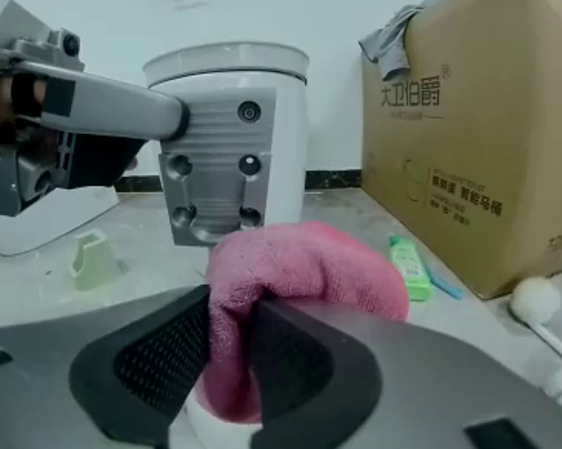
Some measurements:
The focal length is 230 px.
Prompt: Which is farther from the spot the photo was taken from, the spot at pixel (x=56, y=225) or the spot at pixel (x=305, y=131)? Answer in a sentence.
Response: I'd go with the spot at pixel (x=56, y=225).

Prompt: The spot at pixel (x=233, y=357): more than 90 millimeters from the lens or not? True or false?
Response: True.

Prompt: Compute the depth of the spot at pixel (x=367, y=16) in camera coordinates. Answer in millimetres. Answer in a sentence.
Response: It's about 801 millimeters away.

